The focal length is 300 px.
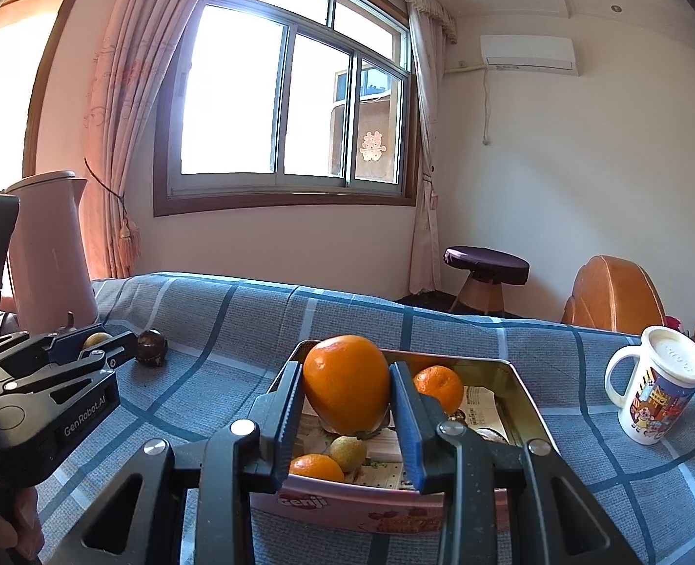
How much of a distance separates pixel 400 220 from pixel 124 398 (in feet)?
6.99

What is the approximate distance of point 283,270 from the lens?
1.49m

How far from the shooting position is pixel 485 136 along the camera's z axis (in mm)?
2058

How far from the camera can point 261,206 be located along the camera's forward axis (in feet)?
4.29

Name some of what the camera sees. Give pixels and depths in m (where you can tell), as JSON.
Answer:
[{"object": "lidded white mug", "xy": [657, 385]}, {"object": "pink tin box", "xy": [378, 508], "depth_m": 0.123}, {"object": "small yellow fruit", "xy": [349, 452], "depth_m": 0.176}]

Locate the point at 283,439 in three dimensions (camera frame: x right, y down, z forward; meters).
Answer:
(-0.018, 0.045, 0.077)

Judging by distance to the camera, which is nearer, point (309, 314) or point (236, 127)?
point (309, 314)

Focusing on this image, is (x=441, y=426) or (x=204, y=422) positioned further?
(x=204, y=422)

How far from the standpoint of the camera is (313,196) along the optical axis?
1508mm

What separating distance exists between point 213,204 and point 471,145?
2.06 metres

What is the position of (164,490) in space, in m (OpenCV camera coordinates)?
(-0.045, 0.051, 0.050)

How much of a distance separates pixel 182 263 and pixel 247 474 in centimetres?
121.2

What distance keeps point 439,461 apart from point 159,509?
72mm

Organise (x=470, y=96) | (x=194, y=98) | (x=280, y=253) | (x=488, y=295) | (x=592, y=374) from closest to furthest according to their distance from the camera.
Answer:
(x=592, y=374), (x=194, y=98), (x=280, y=253), (x=488, y=295), (x=470, y=96)

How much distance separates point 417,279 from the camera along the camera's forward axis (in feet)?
7.87

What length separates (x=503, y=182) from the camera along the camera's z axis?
207.4 cm

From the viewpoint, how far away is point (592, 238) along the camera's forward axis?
66.03 inches

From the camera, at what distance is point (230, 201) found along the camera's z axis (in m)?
1.18
